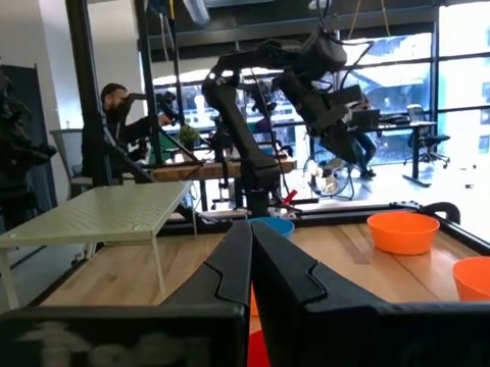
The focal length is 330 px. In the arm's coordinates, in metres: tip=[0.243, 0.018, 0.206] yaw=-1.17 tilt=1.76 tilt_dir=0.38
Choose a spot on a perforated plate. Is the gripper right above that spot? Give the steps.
Perforated plate: pixel (116, 213)
Where the gripper would land: below the image
Offset right in the image ≈ -0.185 m
Offset up in the image ≈ 0.380 m
Image right, in the arm's axes = (cos(yaw), sin(yaw)) = (cos(-1.17), sin(-1.17)) = (0.390, -0.921)
Image up, in the arm's axes = (-sin(yaw), cos(yaw)) = (0.921, 0.390)
Move = offset right * image right + offset up * image up = -0.185 * (0.390, -0.921) + 0.380 * (0.921, 0.390) = (0.278, 0.319) m
Target = tip + move = (0.243, 0.018) + (0.278, 0.319) = (0.521, 0.337) m
Distance to move = sqrt(0.278^2 + 0.319^2) = 0.423 m
Lined up (within 0.02 m)? 0.423 >= 0.02, so no
